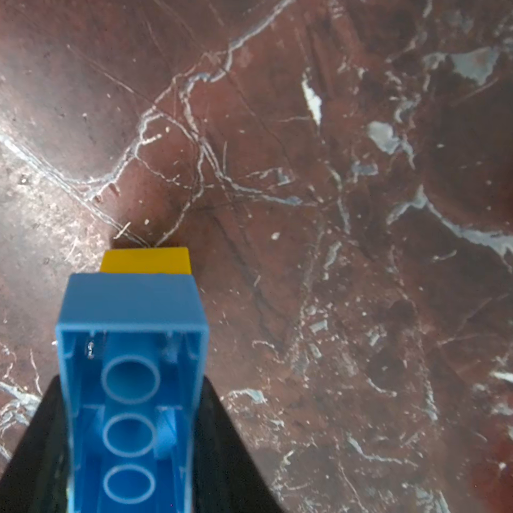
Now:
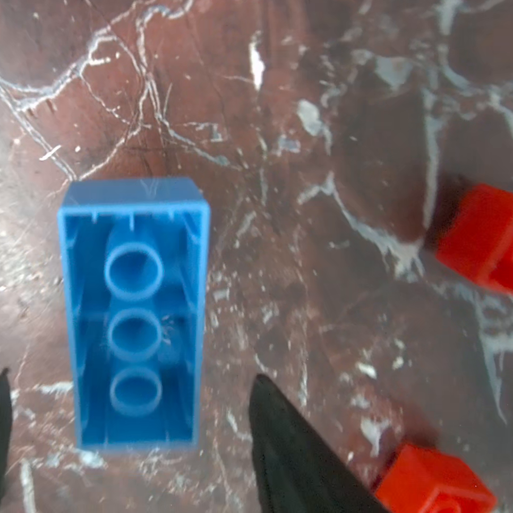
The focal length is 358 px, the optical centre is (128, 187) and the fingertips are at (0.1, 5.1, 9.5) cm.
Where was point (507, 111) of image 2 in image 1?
out of view
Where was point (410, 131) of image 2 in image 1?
[511, 122]
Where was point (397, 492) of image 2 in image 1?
out of view
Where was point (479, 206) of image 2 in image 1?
out of view
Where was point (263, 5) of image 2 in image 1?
[308, 41]
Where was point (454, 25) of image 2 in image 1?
out of view
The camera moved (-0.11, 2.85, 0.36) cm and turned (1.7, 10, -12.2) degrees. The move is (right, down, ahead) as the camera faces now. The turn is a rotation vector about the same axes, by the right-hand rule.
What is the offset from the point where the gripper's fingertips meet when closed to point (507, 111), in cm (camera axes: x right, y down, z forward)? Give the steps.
Match in image 1: out of view, so can't triangulate
Depth by eye: about 13.5 cm
Right of the camera: about 14.4 cm
Down from the camera: about -2.7 cm
From the fingertips = (right, down, depth) - fingertips = (14.4, -2.7, 13.5) - (0.1, 5.1, 9.5) = (14.3, -7.8, 4.0) cm
If I closed now, would that point be between the fingertips? no
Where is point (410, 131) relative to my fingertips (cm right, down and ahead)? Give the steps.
Match in image 1: (511, 122)
Lens distortion: small
Corrected for the turn = (511, 122) rotated by (-1.7, -10, 12.2) degrees = (400, 206)
Parallax in y = 206 - 131 = 75 px
Pixels from centre = 206 - 187 = 19 px
Depth = (focal length * move down - pixels from centre * move ahead) / parallax = (358 * 2.85 - 19 * 0.36) / 75 = (1020.3 - 6.84) / 75 = 1013.46 / 75 = 13.5 cm
Right of the camera = (x - centre x) * depth / focal length = (410 - 128) * 13.5 / 358 = 10.6 cm
Down from the camera = (y - centre y) * depth / focal length = (131 - 187) * 13.5 / 358 = -2.1 cm
From the fingertips = (right, down, depth) - fingertips = (10.6, -2.1, 13.5) - (0.1, 5.1, 9.5) = (10.5, -7.2, 4.0) cm
If I closed now, would that point be between the fingertips? no
